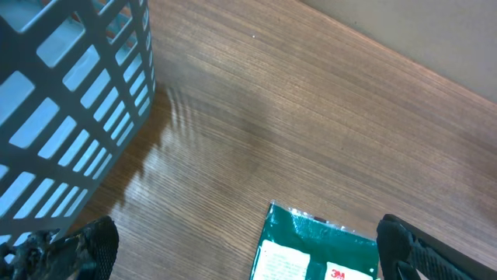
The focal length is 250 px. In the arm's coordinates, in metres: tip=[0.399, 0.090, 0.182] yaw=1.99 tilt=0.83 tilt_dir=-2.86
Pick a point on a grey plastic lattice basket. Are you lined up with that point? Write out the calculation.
Grey plastic lattice basket: pixel (78, 82)
Where the gripper would land if lowered vertically: (221, 235)
Offset right in the image ~ -0.094 m
Offset up in the image ~ 0.080 m
Image right, in the arm's axes = (cos(yaw), sin(yaw)) = (cos(1.99), sin(1.99)) = (-0.407, 0.913)
Image up, in the arm's axes = (-sin(yaw), cos(yaw)) = (-0.913, -0.407)
Move = offset right * image right + offset up * image up = -0.094 * (-0.407, 0.913) + 0.080 * (-0.913, -0.407) = (-0.035, -0.118) m
New position = tip + move = (0.399, 0.090) + (-0.035, -0.118) = (0.364, -0.028) m
Length of the move = sqrt((-0.035)**2 + (-0.118)**2) = 0.123 m
Lined up (within 0.02 m)? 0.123 >= 0.02, so no
